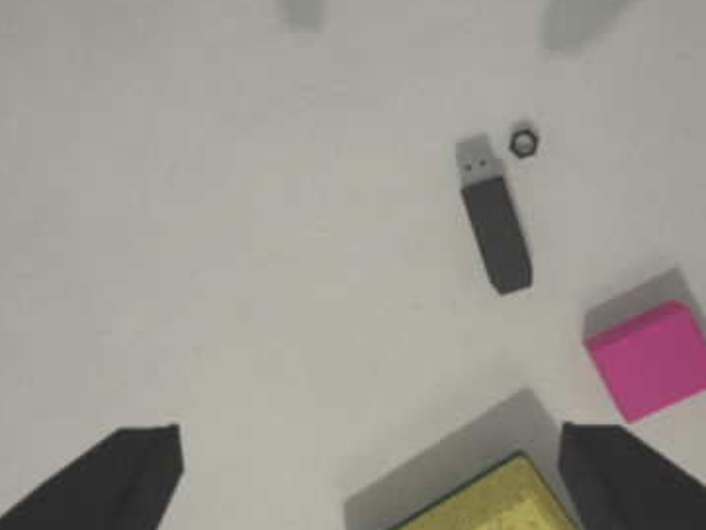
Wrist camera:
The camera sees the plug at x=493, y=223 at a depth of 227 mm.
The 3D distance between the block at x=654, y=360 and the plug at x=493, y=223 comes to 72 mm.
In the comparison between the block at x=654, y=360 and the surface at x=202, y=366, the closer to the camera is the block at x=654, y=360.
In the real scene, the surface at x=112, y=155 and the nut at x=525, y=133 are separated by 164 mm, point to point.
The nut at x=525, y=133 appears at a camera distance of 228 mm.
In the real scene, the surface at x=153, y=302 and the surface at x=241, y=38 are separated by 111 mm, point to point.
